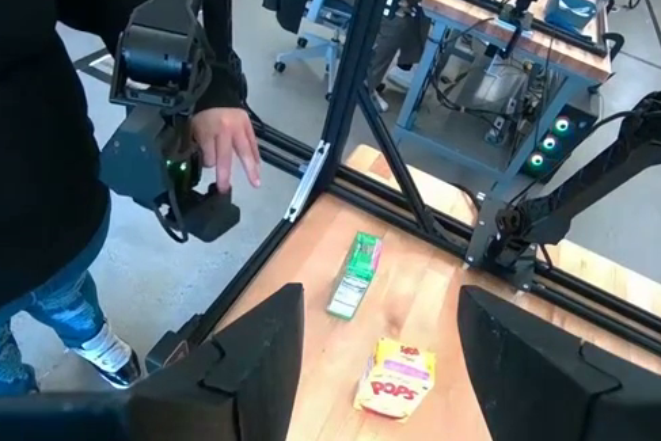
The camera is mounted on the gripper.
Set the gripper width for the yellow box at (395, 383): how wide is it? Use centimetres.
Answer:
roughly 7.6 cm
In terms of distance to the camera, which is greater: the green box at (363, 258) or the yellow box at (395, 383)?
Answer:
the green box
